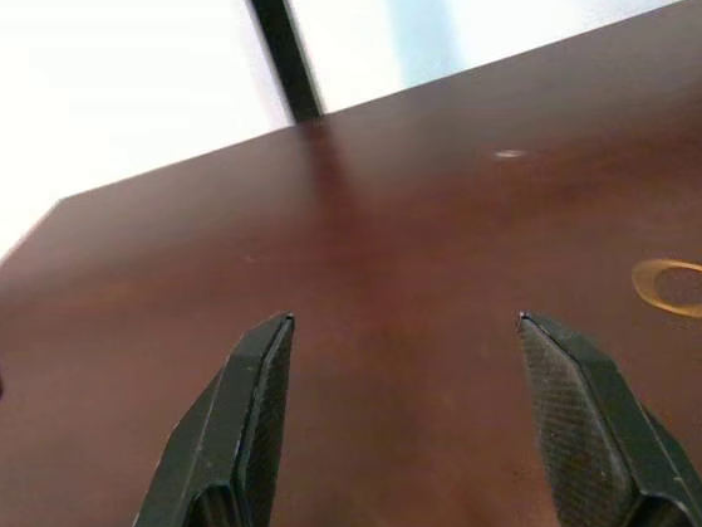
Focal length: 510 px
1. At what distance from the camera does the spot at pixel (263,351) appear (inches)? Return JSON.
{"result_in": 3.5}
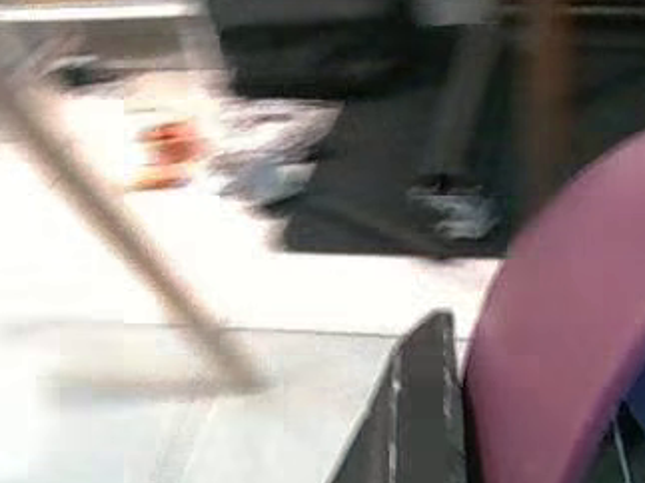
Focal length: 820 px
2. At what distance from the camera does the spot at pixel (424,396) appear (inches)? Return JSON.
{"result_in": 3.0}
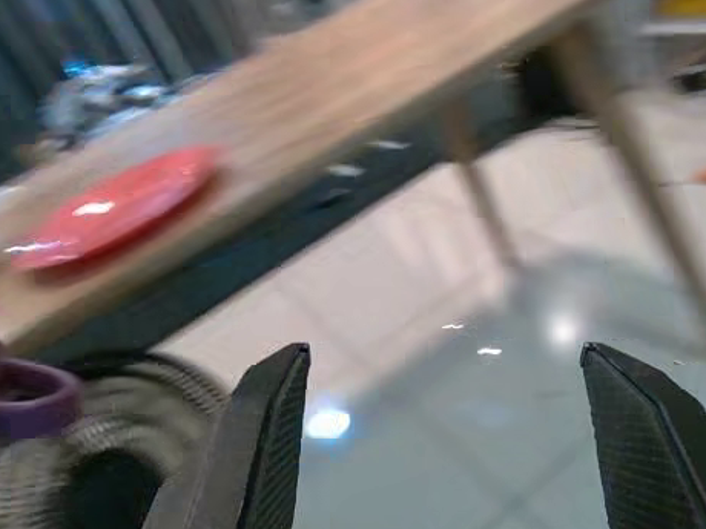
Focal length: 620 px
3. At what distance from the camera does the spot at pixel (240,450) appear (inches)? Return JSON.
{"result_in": 3.0}
